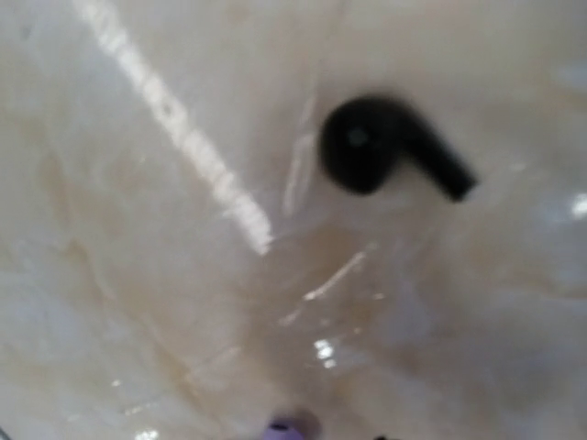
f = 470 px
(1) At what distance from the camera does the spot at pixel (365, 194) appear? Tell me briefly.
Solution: Looking through the camera, the spot at pixel (365, 194) is about 0.094 metres away.
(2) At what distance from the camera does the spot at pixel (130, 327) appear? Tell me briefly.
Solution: Looking through the camera, the spot at pixel (130, 327) is about 0.117 metres away.
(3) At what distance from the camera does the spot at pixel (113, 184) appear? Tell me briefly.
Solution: Looking through the camera, the spot at pixel (113, 184) is about 0.103 metres away.
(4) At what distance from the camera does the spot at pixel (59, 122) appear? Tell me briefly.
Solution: Looking through the camera, the spot at pixel (59, 122) is about 0.100 metres away.
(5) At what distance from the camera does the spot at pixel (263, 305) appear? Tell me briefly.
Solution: Looking through the camera, the spot at pixel (263, 305) is about 0.108 metres away.
